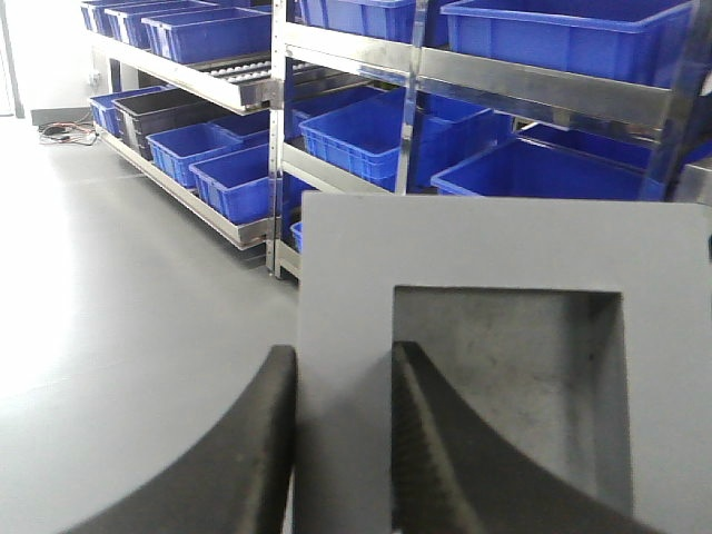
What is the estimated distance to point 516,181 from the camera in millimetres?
1599

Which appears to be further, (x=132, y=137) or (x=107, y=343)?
(x=132, y=137)

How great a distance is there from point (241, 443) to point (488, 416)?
0.394 ft

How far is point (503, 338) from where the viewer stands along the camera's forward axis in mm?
183

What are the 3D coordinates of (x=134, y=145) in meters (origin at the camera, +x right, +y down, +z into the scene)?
(-1.091, -0.509, 2.891)

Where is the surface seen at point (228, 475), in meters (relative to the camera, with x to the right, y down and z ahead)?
(-0.015, 0.031, 0.074)

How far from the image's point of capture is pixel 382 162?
158.1 cm

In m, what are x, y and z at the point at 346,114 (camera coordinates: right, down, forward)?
(0.014, -0.452, 1.934)

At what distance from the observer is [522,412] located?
183mm

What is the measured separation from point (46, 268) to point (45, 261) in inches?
2.45

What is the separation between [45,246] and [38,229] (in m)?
0.195

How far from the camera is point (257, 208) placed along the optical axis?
7.188ft

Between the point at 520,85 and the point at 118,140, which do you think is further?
the point at 118,140

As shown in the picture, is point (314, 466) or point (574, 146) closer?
point (314, 466)

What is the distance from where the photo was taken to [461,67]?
1.292m

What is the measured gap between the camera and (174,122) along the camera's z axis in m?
2.791

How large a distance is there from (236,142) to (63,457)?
160.3cm

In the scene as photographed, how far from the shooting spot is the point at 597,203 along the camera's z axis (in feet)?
0.408

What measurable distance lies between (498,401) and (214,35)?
2360 mm

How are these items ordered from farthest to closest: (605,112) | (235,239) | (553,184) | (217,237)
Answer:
(217,237), (235,239), (553,184), (605,112)

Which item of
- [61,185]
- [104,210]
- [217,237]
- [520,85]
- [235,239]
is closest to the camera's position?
[520,85]

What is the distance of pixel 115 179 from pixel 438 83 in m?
2.343

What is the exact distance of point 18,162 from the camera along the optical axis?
10.782 ft
